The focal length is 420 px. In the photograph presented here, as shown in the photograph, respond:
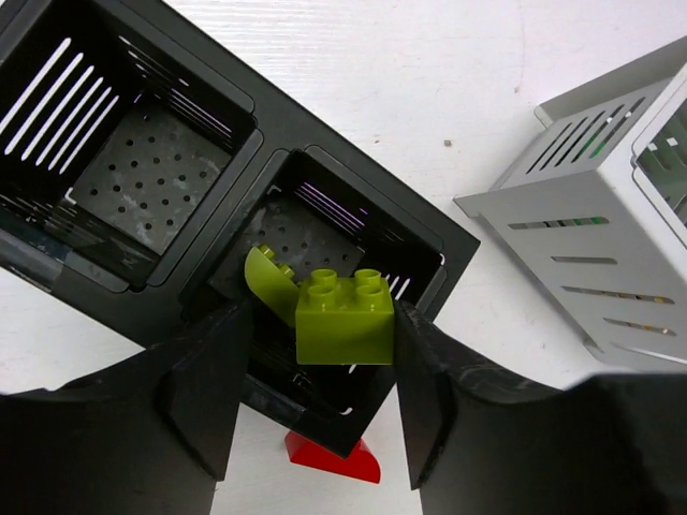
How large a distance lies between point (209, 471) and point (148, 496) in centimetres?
3.1

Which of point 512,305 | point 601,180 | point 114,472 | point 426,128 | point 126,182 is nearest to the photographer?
point 114,472

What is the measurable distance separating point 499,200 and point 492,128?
83 millimetres

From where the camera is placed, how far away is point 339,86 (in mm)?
294

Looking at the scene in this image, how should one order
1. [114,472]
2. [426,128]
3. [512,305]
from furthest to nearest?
[512,305] > [426,128] > [114,472]

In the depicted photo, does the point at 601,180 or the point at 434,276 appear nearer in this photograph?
the point at 434,276

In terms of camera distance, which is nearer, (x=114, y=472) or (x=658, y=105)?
(x=114, y=472)

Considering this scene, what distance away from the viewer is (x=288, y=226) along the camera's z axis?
10.50 inches

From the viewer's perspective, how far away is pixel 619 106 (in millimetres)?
246

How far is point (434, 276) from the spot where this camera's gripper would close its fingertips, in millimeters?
53

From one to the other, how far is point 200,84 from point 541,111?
279 mm

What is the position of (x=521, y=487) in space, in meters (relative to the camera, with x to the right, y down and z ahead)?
(0.024, 0.029, 0.053)

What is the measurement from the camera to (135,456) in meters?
0.065

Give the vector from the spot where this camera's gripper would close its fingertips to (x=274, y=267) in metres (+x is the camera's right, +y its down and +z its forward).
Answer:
(-0.028, -0.013, 0.082)

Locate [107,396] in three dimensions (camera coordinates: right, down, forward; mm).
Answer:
(-34, 20, 62)

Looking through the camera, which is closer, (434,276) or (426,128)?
(434,276)

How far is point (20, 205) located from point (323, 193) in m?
0.123

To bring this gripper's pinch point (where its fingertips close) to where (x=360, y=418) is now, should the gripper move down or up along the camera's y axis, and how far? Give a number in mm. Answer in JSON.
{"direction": "down", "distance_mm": 47}

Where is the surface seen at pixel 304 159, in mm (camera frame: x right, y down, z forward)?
(-12, -40, 166)

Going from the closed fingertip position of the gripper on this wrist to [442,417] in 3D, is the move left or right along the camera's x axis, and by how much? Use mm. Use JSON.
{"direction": "right", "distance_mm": 26}

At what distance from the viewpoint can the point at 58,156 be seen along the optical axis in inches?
7.96

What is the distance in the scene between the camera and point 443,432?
78 millimetres

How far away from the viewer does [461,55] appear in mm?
314

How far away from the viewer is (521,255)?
1.004 ft

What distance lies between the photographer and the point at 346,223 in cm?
23.9

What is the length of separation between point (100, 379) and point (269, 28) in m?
0.271

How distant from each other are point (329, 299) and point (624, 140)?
161 mm
